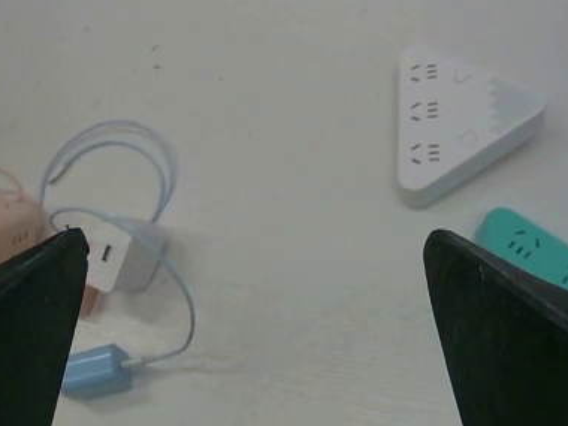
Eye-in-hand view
white triangular socket pixel = column 467, row 123
blue plug (x, y) = column 97, row 371
line length the point at column 51, row 148 to the point at column 259, row 260 = 24 centimeters.
the point at column 505, row 159 depth value = 50 centimeters.
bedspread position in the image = No bedspread in this image.
